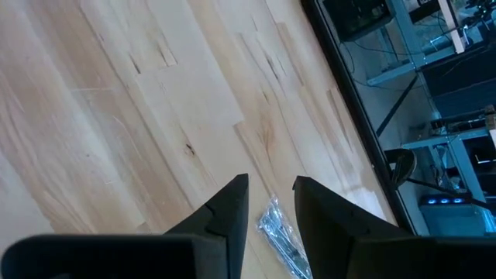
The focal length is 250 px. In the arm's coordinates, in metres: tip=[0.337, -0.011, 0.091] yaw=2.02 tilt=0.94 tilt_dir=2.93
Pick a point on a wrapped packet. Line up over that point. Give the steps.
Wrapped packet: pixel (280, 237)
Spot straight below the gripper: (170, 201)
Gap right in the picture ~ 0.119 m
Gap up in the picture ~ -0.027 m
Picture right, in the arm's axes = (cos(yaw), sin(yaw)) = (cos(2.02), sin(2.02)) = (-0.434, 0.901)
Picture up, in the arm's axes = (-sin(yaw), cos(yaw)) = (-0.901, -0.434)
Move = gap right * picture right + gap up * picture up = 0.119 * (-0.434, 0.901) + (-0.027) * (-0.901, -0.434) = (-0.027, 0.119) m
New position = tip + move = (0.337, -0.011) + (-0.027, 0.119) = (0.310, 0.108) m
Distance to move = sqrt((-0.027)**2 + 0.119**2) = 0.122 m
Lined up before the move (within 0.02 m)? 0.122 >= 0.02, so no
